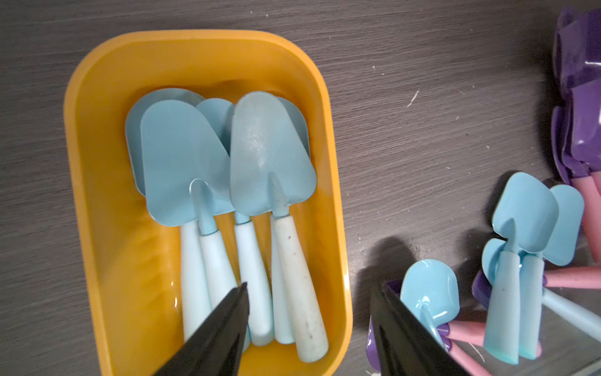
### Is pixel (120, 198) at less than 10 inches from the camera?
Yes

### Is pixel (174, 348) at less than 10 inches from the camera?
Yes

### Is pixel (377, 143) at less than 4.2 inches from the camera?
No

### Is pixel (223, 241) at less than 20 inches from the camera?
Yes

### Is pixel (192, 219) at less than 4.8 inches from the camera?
No

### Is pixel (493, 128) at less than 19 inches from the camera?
Yes

